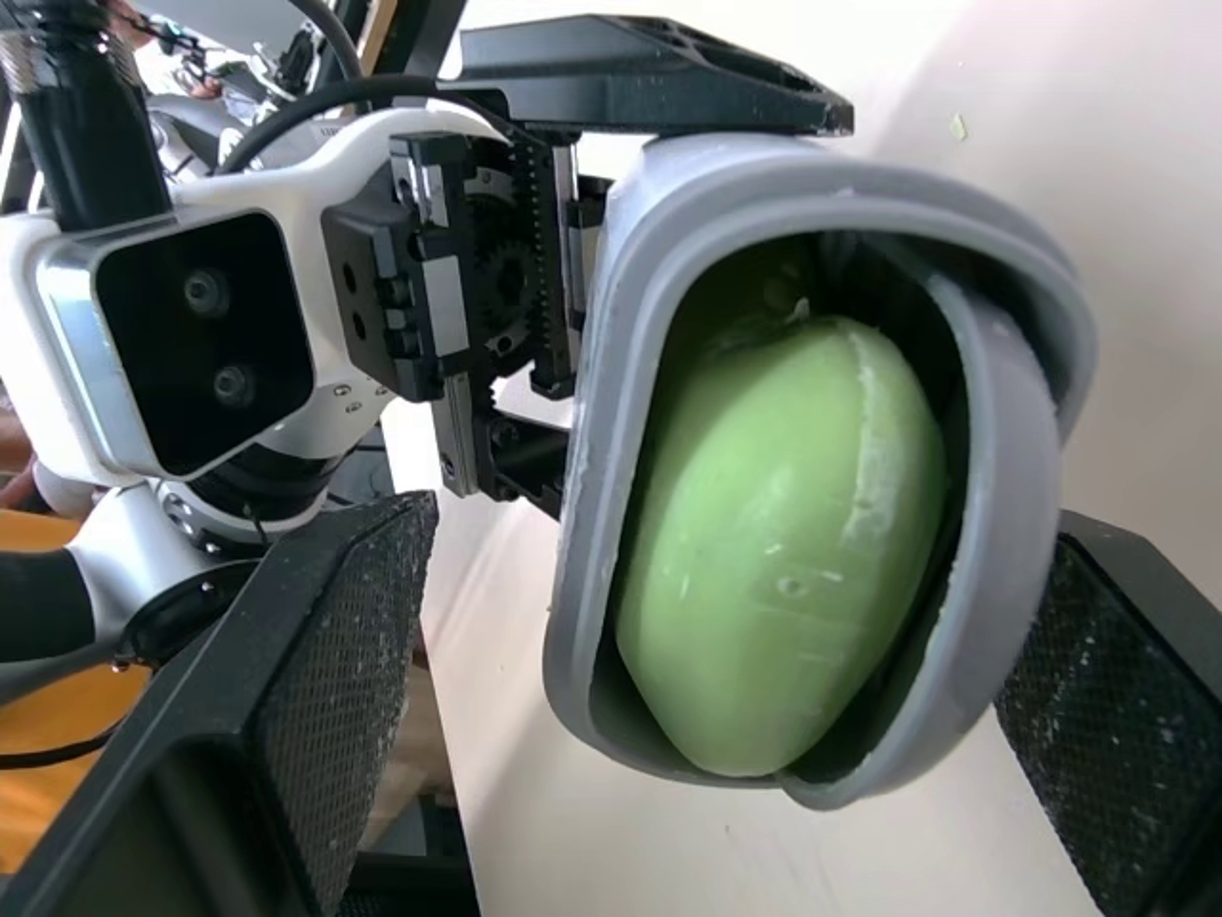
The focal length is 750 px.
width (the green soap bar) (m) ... 0.025
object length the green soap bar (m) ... 0.042
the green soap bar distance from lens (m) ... 0.058
